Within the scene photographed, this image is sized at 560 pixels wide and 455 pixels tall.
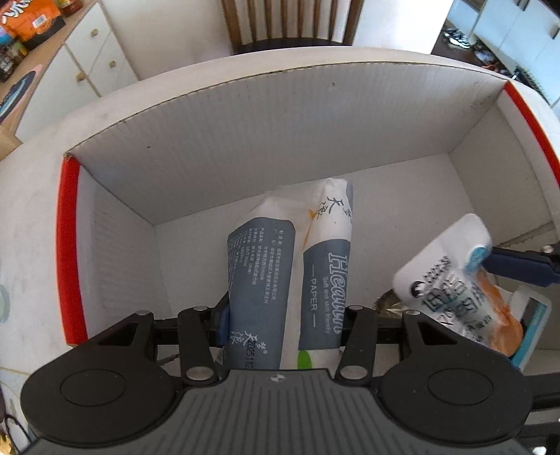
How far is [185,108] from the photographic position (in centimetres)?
10.7

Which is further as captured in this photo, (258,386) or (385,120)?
(385,120)

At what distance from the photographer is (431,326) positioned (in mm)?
77

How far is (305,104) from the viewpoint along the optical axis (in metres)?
0.129

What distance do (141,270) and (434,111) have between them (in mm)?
220

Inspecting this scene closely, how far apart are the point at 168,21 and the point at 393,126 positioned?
0.837 m

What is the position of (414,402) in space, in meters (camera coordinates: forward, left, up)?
(0.044, -0.031, -0.038)

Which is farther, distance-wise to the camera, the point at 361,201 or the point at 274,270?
the point at 361,201

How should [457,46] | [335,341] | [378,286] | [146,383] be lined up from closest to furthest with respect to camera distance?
[146,383] → [335,341] → [378,286] → [457,46]

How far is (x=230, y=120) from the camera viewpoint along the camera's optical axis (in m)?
0.125

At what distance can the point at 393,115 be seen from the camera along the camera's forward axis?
0.146m

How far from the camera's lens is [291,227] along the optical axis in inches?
4.74

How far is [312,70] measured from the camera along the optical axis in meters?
0.107

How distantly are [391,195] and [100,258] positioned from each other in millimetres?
200

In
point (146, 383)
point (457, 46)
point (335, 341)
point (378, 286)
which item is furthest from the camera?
point (457, 46)

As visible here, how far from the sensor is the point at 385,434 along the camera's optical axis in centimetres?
3.7

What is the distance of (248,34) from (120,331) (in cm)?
92.7

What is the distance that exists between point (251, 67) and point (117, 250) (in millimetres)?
110

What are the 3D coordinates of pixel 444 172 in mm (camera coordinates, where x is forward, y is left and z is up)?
(202, -156, 57)

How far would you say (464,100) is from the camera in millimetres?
130

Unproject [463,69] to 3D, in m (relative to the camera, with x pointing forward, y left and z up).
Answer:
(0.103, -0.112, 0.098)

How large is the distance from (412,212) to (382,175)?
0.039 meters

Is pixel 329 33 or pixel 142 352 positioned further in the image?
pixel 329 33
